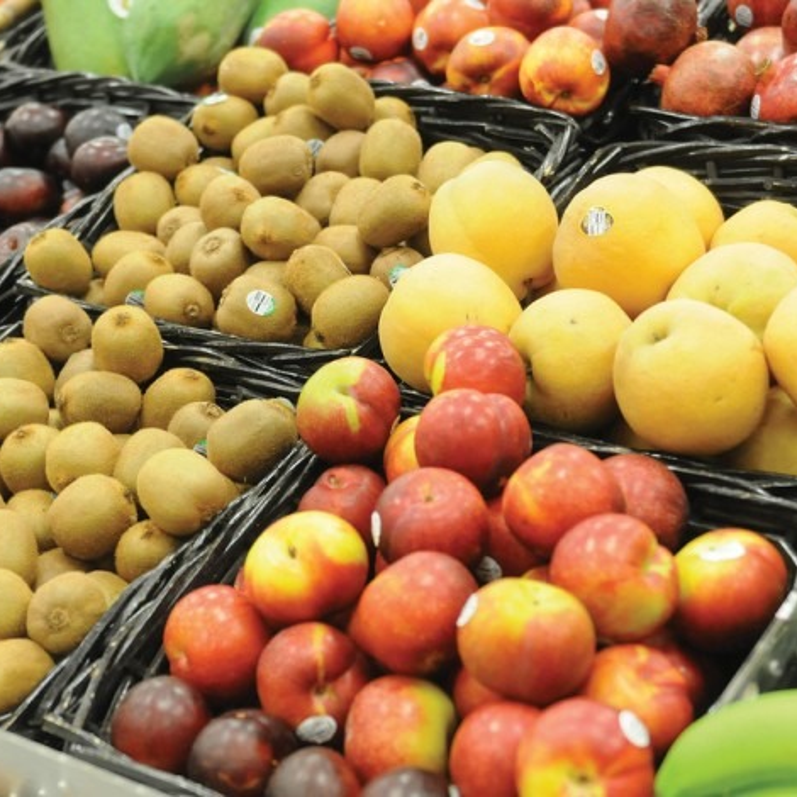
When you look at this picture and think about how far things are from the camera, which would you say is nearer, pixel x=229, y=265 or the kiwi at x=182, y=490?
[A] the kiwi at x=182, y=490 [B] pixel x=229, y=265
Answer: [A]
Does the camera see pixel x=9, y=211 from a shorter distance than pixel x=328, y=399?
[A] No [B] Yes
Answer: [A]
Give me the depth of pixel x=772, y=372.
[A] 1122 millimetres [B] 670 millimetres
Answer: [A]
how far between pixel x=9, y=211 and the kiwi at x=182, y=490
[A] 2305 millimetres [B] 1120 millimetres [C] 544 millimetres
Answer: [C]
